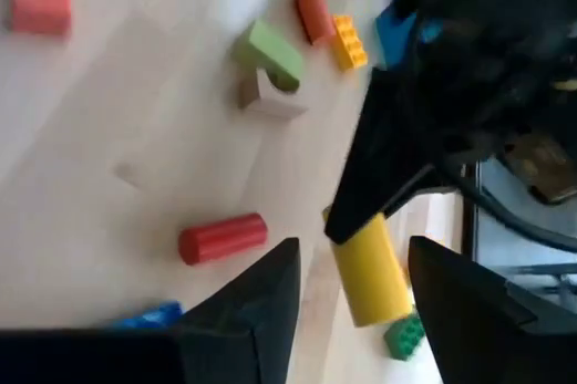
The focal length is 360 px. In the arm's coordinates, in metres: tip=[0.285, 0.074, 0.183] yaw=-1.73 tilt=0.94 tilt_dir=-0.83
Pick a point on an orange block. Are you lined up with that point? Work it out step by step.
Orange block: at (39, 16)
Going straight down, the gripper lands at: (152, 291)
Gap right in the picture ≈ -0.097 m
Gap up in the picture ≈ 0.152 m
Picture right, in the arm's axes = (cos(yaw), sin(yaw)) = (cos(-1.73), sin(-1.73)) = (-0.159, -0.987)
Picture up, in the arm's axes = (-sin(yaw), cos(yaw)) = (0.987, -0.159)
Move = gap right × picture right + gap up × picture up = -0.097 × (-0.159, -0.987) + 0.152 × (0.987, -0.159) = (0.165, 0.072) m
Target = tip + move = (0.285, 0.074) + (0.165, 0.072) = (0.450, 0.146) m
Length of the move = √(0.165² + 0.072²) = 0.180 m
Lined up (within 0.02 m)? 0.180 ≥ 0.02, so no
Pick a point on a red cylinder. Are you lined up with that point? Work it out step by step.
Red cylinder: at (209, 242)
Going straight down, the gripper lands at: (152, 291)
Gap right in the picture ≈ 0.025 m
Gap up in the picture ≈ 0.033 m
Picture right, in the arm's axes = (cos(yaw), sin(yaw)) = (cos(-1.73), sin(-1.73)) = (-0.159, -0.987)
Picture up, in the arm's axes = (-sin(yaw), cos(yaw)) = (0.987, -0.159)
Move = gap right × picture right + gap up × picture up = 0.025 × (-0.159, -0.987) + 0.033 × (0.987, -0.159) = (0.029, -0.030) m
Target = tip + move = (0.285, 0.074) + (0.029, -0.030) = (0.314, 0.044) m
Length of the move = √(0.029² + (-0.030)²) = 0.042 m
Lined up (within 0.02 m)? 0.042 ≥ 0.02, so no
